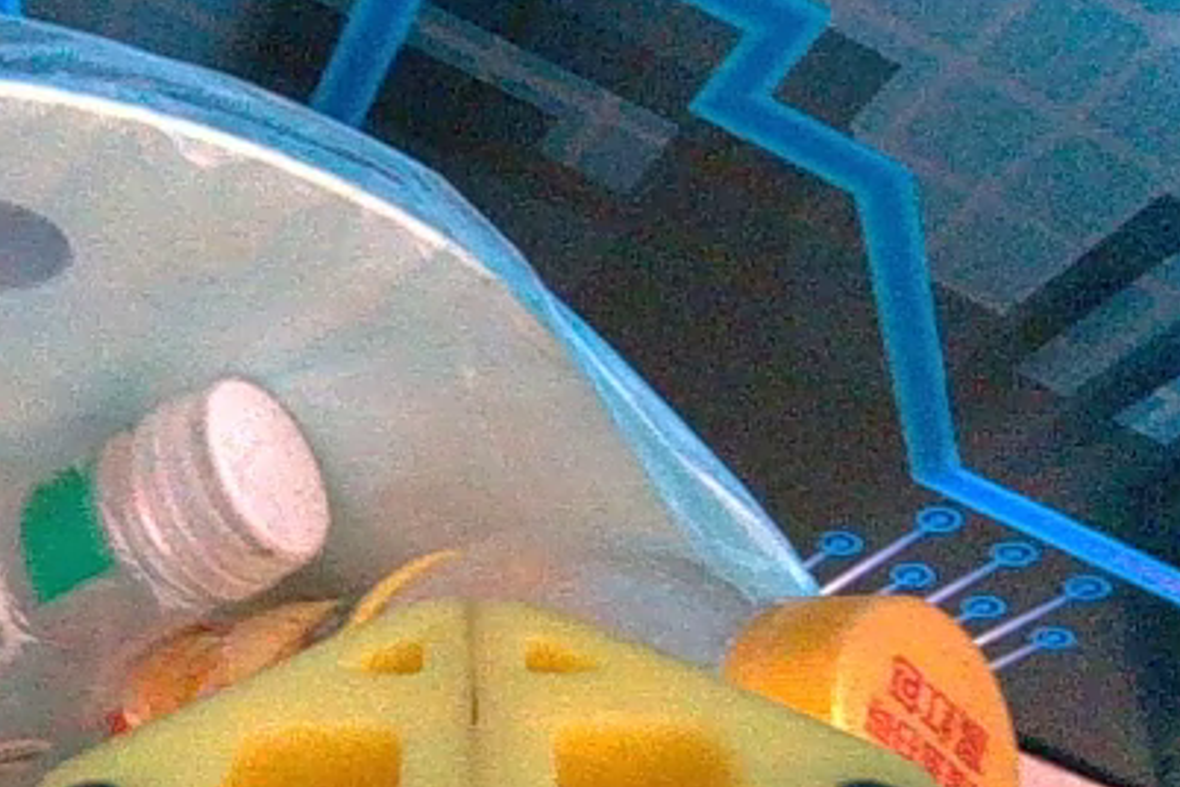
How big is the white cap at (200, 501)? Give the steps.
True size ≈ 4.1 cm
Edges: (112, 540), (312, 454)
Size in the image = sqrt((312 - 112)^2 + (540 - 454)^2) = 218 px
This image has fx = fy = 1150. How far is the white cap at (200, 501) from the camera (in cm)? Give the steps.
Distance from the camera = focal length * true size / size in the image = 1150 * 4.1 / 218 = 21.6 cm
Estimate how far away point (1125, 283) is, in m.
0.358
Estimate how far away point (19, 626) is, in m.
0.229
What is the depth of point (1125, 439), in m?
0.405
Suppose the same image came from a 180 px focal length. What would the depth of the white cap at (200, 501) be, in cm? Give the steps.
Distance from the camera = focal length * true size / size in the image = 180 * 4.1 / 218 = 3.4 cm
